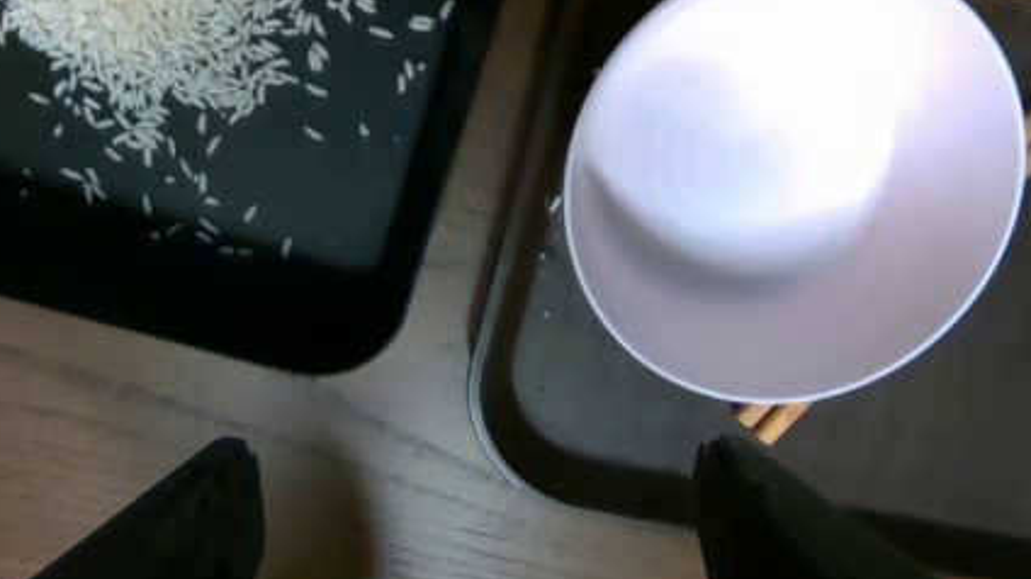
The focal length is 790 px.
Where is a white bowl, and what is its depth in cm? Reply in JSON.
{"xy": [793, 171], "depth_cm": 24.4}
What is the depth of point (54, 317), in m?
0.254
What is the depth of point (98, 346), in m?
0.257
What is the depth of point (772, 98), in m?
0.237
